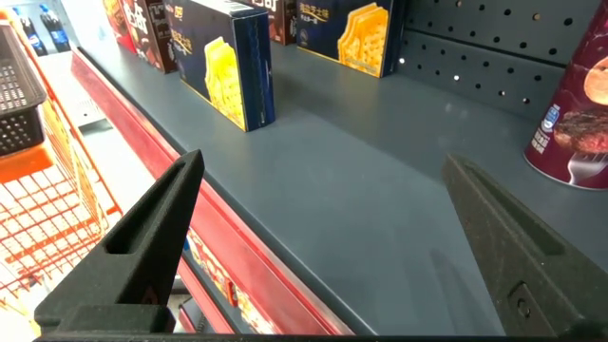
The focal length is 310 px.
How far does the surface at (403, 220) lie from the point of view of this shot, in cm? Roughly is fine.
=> approximately 25 centimeters
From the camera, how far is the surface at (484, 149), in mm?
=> approximately 321 millimeters
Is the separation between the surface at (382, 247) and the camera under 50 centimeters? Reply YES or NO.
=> YES
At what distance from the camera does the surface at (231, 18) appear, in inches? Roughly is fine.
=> approximately 11 inches
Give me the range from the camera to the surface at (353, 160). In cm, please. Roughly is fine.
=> approximately 31 centimeters
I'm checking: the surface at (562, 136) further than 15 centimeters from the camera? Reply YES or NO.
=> YES
